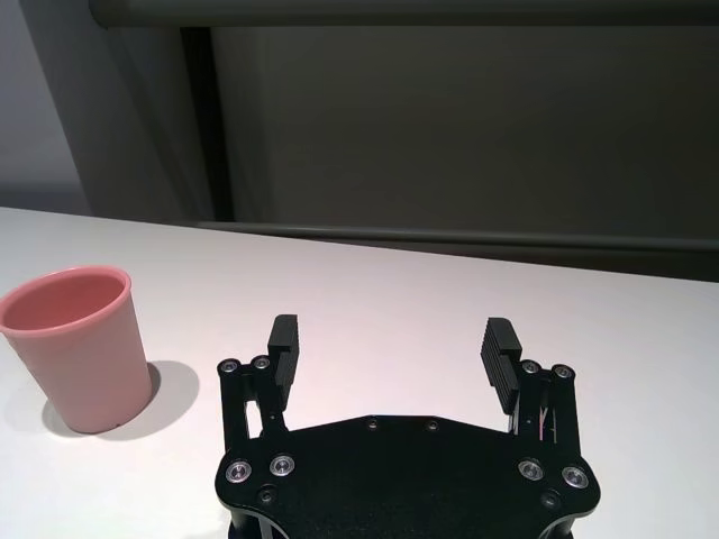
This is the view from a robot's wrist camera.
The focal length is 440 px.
How far off is pixel column 543, row 357 from whoever took this picture? Answer in m. A rough figure will do.
0.32 metres.
Depth of pixel column 527, row 413 from the viewer? Answer in m. A rough figure will do.
0.13 metres.
Estimate the camera's range to pixel column 66, row 54. Answer in m. A rough figure will do.
0.57 metres.
